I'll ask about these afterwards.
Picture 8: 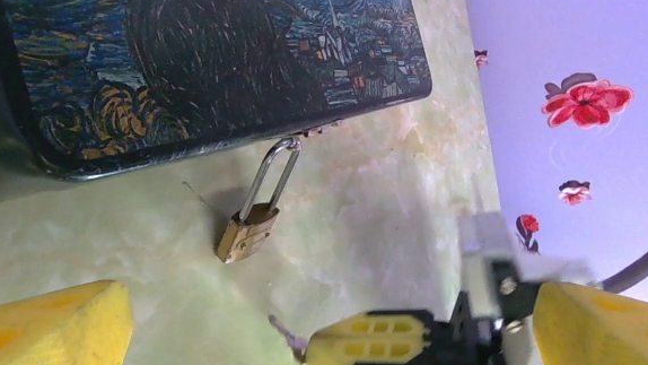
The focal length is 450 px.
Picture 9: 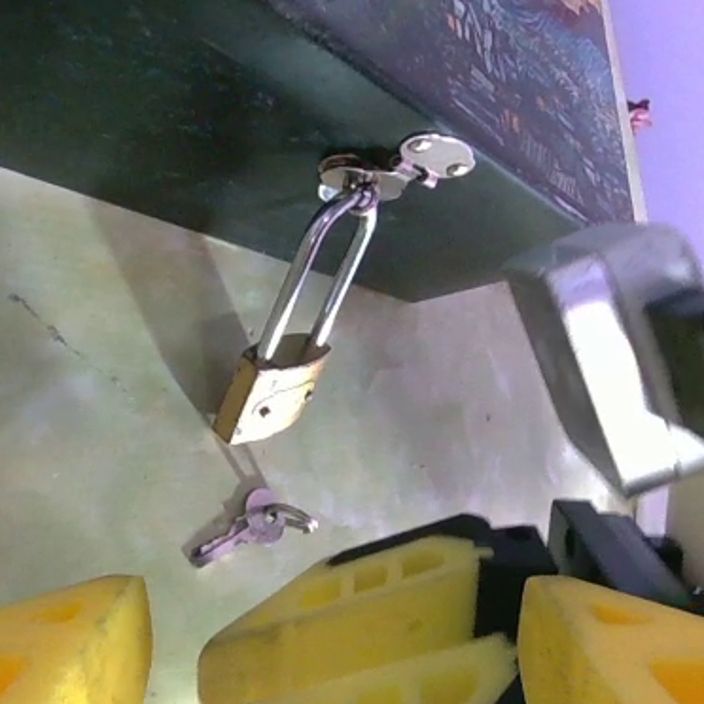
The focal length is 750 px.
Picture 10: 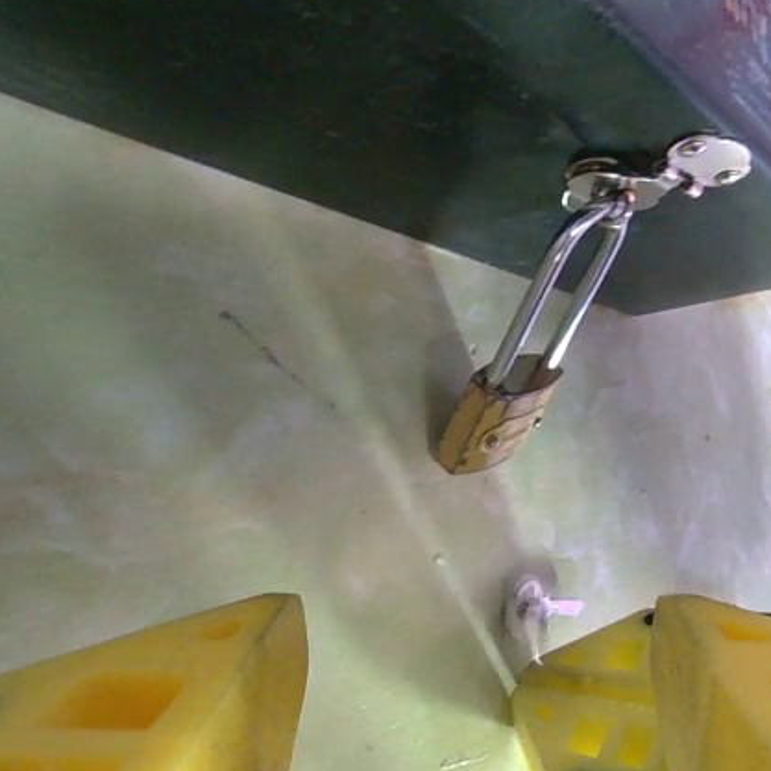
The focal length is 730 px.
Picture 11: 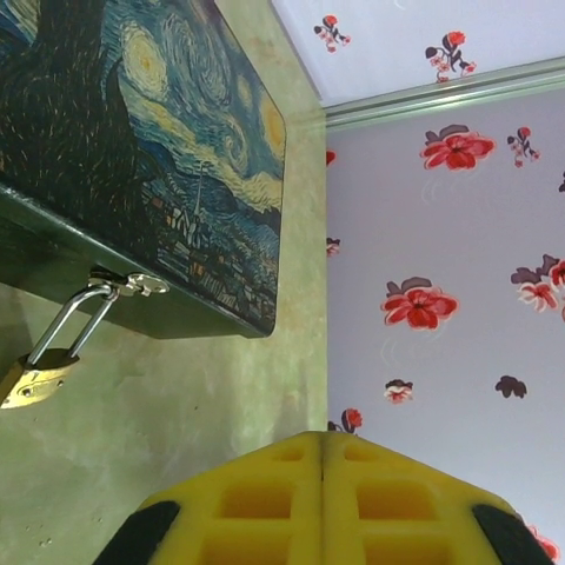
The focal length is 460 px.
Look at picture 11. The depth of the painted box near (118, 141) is 183 mm.
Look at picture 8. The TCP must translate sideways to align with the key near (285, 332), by 27 mm left.
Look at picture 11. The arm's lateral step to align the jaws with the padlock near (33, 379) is 132 mm left.
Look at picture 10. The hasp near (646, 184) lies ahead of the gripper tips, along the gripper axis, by 74 mm.
